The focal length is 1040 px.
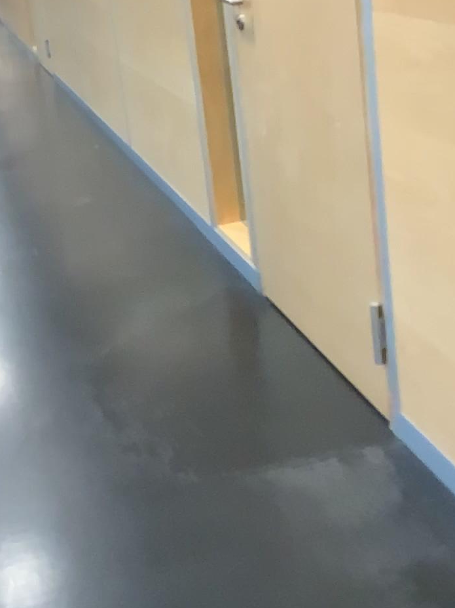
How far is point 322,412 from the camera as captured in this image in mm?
2814

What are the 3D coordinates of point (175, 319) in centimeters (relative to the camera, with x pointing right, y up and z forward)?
(-18, -5, 350)

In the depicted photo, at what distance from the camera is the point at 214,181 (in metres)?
3.87

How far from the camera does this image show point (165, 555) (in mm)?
2315

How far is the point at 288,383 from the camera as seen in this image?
2986 millimetres

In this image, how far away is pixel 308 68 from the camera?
8.85 feet

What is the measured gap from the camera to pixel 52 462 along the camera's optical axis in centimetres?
272

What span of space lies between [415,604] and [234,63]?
6.24 feet

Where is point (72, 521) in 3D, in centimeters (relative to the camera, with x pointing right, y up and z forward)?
(-36, -50, 246)

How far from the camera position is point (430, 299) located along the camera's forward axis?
2329 millimetres

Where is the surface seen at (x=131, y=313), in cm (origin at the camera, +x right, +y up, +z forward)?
(-33, -3, 357)

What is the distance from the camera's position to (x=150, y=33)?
4309mm

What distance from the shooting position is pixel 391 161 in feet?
7.76
